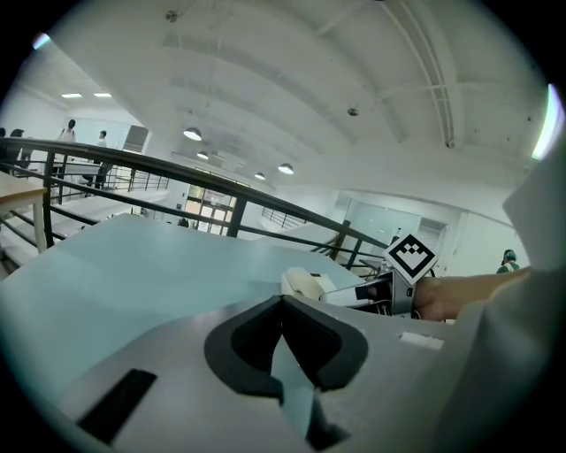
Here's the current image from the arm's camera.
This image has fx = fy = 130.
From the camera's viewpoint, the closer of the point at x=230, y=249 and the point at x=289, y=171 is the point at x=230, y=249.
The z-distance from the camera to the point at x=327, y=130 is 3.51 m.
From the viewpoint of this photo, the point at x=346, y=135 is 3.37 m away.
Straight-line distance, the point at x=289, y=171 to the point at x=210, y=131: 4.09 m.
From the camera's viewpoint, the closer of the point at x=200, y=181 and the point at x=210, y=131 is the point at x=200, y=181.
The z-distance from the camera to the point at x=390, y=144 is 2.67 m.
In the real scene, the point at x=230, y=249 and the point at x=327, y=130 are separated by 4.56 m, point to point.
